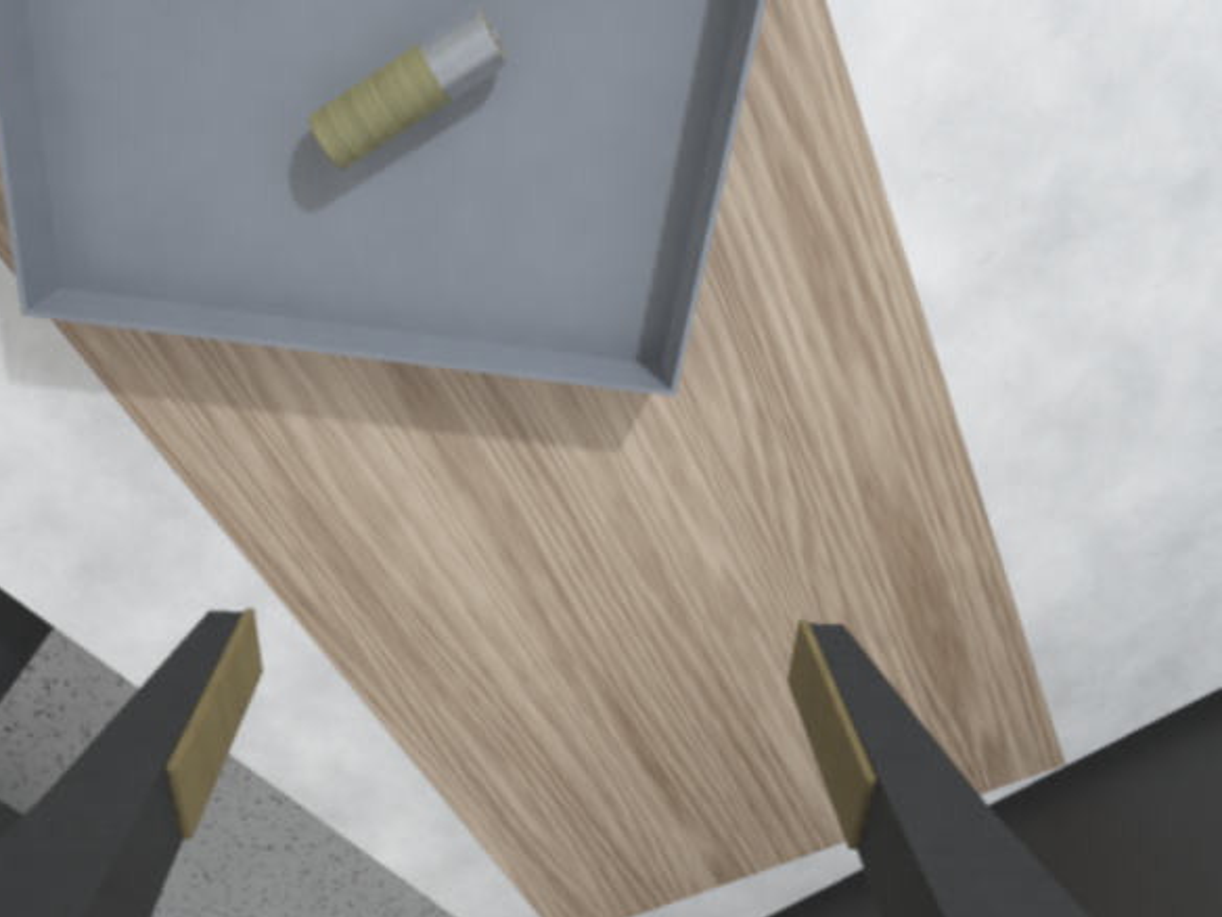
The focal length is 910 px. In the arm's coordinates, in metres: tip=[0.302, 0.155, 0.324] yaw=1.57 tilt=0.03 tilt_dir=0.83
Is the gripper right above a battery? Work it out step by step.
Battery: at (409, 88)
Going straight down, the gripper lands at: (522, 246)
Gap right in the image ≈ -0.040 m
Gap up in the image ≈ 0.058 m
Image right, in the arm's axes = (cos(yaw), sin(yaw)) = (cos(1.57), sin(1.57)) = (0.001, 1.000)
Image up, in the arm's axes = (-sin(yaw), cos(yaw)) = (-1.000, 0.001)
Move = gap right * image right + gap up * image up = -0.040 * (0.001, 1.000) + 0.058 * (-1.000, 0.001) = (-0.058, -0.040) m
New position = tip + move = (0.302, 0.155) + (-0.058, -0.040) = (0.244, 0.115) m
Length of the move = sqrt((-0.058)^2 + (-0.040)^2) = 0.070 m
Lined up (within 0.02 m)? 0.070 >= 0.02, so no
